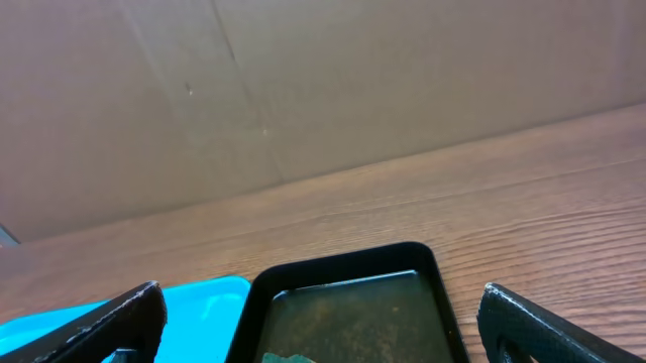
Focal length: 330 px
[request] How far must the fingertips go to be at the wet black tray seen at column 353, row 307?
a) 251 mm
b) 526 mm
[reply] a
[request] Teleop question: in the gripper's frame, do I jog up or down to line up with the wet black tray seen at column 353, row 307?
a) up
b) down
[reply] b
